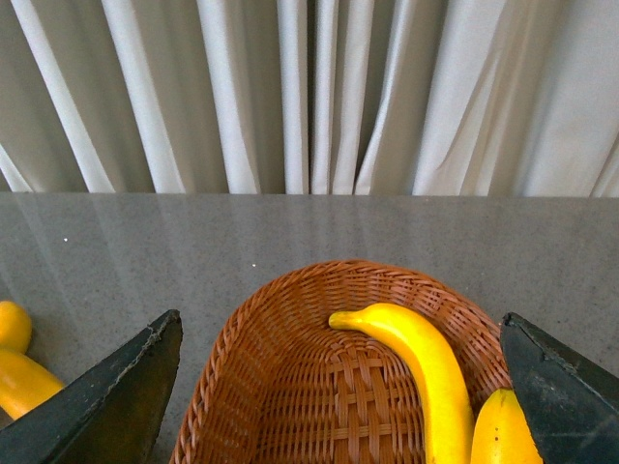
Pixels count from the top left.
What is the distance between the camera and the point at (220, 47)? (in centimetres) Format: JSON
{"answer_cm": 55.0}
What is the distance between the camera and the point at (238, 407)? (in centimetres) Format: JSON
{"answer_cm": 30.1}
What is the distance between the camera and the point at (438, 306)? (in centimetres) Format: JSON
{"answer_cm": 36.2}
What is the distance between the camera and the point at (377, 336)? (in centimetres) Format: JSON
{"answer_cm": 36.5}
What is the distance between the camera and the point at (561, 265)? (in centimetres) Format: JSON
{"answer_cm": 49.7}
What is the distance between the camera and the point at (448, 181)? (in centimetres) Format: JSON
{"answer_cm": 64.3}
